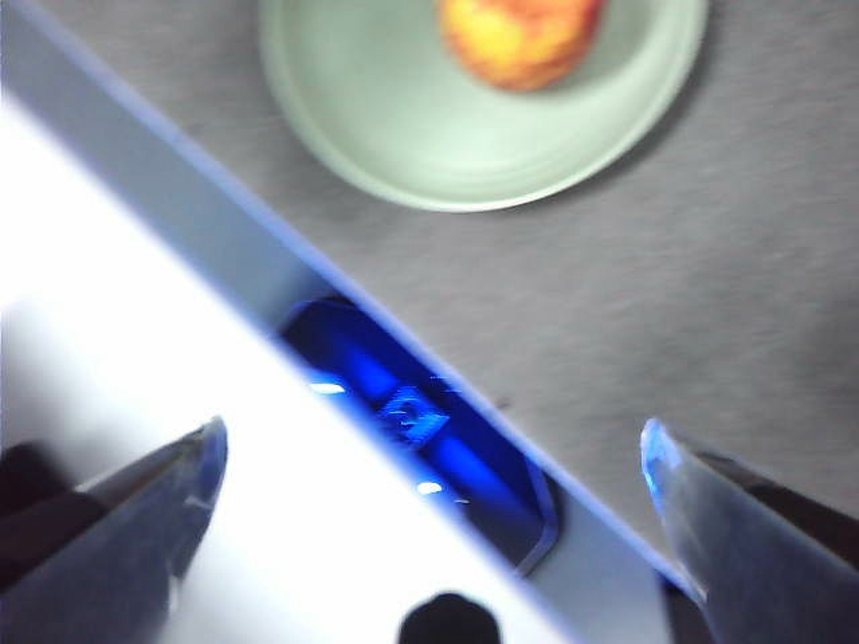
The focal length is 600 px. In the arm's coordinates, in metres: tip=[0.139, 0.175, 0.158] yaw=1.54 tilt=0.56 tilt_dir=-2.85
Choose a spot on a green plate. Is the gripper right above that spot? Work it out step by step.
Green plate: pixel (365, 79)
Where the gripper would land: (499, 427)
Gap right in the picture ≈ -0.067 m
Gap up in the picture ≈ 0.174 m
Picture right, in the arm's axes = (cos(yaw), sin(yaw)) = (cos(1.54), sin(1.54)) = (0.031, 1.000)
Picture up, in the arm's axes = (-sin(yaw), cos(yaw)) = (-1.000, 0.031)
Move = gap right · picture right + gap up · picture up = -0.067 · (0.031, 1.000) + 0.174 · (-1.000, 0.031) = (-0.176, -0.062) m
Goal = tip + move = (0.139, 0.175) + (-0.176, -0.062) = (-0.037, 0.113) m
Distance to move = √((-0.176)² + (-0.062)²) = 0.187 m
Lined up (within 0.02 m)? 0.187 ≥ 0.02, so no
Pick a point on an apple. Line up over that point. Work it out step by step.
Apple: pixel (520, 46)
Where the gripper would land: (499, 427)
Gap right in the picture ≈ 0.013 m
Gap up in the picture ≈ 0.147 m
Picture right, in the arm's axes = (cos(yaw), sin(yaw)) = (cos(1.54), sin(1.54)) = (0.031, 1.000)
Picture up, in the arm's axes = (-sin(yaw), cos(yaw)) = (-1.000, 0.031)
Move = gap right · picture right + gap up · picture up = 0.013 · (0.031, 1.000) + 0.147 · (-1.000, 0.031) = (-0.147, 0.018) m
Goal = tip + move = (0.139, 0.175) + (-0.147, 0.018) = (-0.008, 0.193) m
Distance to move = √((-0.147)² + 0.018²) = 0.148 m
Already lined up (within 0.02 m)? 0.148 ≥ 0.02, so no
